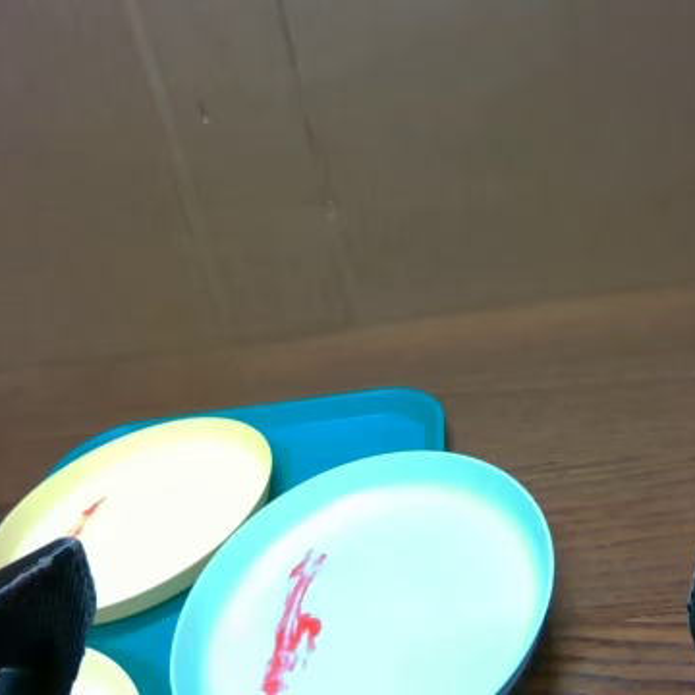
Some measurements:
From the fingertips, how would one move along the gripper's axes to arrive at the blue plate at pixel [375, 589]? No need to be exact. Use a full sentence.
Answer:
Measured from the fingertips in the gripper frame, the blue plate at pixel [375, 589] lies 1 cm left, 17 cm down and 17 cm forward.
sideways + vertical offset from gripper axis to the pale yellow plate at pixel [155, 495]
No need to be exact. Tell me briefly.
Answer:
It's 17 cm left and 21 cm down.
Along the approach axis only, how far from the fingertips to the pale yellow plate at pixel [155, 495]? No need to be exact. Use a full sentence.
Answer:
The approach-axis offset between the TCP and the pale yellow plate at pixel [155, 495] is 29 cm.
